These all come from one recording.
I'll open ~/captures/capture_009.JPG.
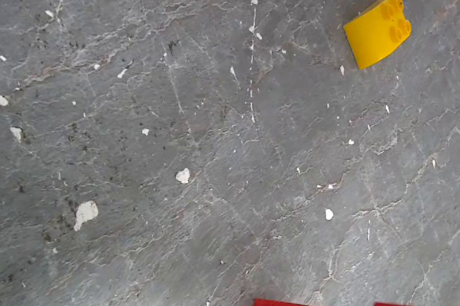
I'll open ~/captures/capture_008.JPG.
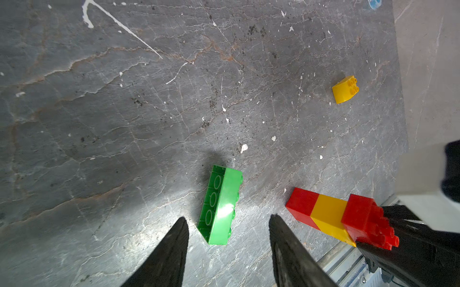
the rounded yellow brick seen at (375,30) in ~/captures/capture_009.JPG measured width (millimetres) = 33
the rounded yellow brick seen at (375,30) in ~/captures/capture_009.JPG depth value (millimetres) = 278
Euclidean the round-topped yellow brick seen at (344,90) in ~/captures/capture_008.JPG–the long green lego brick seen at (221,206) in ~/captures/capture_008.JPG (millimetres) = 296
